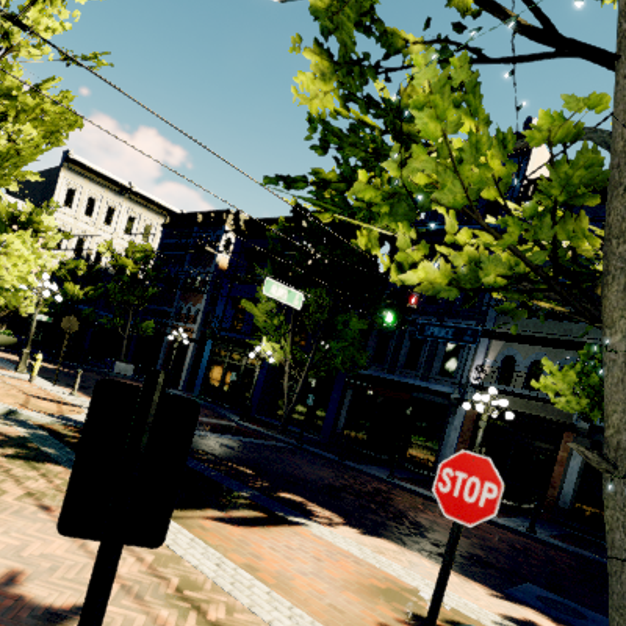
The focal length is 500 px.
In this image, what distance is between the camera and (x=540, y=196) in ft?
9.05

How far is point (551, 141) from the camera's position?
105 inches

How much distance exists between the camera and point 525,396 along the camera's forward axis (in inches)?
714

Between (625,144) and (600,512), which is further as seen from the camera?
(600,512)

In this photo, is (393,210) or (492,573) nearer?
(393,210)

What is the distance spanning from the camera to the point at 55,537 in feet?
15.8

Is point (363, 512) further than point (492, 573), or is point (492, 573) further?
point (363, 512)

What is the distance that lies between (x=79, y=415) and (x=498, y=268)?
39.3ft

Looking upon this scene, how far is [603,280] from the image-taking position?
9.55ft

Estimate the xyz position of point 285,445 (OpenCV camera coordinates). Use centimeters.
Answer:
(-112, 515, 1869)

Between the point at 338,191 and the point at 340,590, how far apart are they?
4598mm

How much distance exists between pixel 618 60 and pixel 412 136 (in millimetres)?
1425

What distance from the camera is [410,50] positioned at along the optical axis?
375cm

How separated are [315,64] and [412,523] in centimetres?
986

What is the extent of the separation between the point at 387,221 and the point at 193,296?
31127 mm

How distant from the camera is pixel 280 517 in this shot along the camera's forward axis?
8.35 m

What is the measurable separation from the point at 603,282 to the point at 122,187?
39.0 meters

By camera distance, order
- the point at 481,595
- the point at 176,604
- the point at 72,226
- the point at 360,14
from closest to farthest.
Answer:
the point at 360,14 < the point at 176,604 < the point at 481,595 < the point at 72,226

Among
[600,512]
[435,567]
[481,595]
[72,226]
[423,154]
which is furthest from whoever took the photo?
[72,226]

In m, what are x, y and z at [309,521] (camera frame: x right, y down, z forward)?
(-0.09, 3.76, 8.59)

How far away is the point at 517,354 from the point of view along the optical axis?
20069mm

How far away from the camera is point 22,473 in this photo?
21.4 ft

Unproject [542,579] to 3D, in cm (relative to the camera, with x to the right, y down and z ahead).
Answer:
(425, 508, 954)
